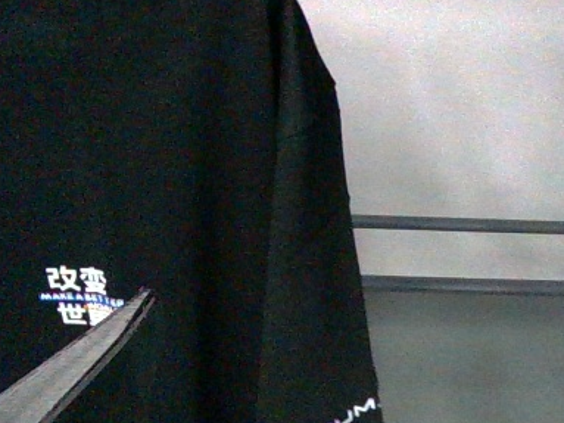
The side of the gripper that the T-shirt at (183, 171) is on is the left.
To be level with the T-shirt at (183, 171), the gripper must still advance 18 cm.
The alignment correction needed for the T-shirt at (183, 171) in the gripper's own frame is 9 cm to the left and 6 cm down.
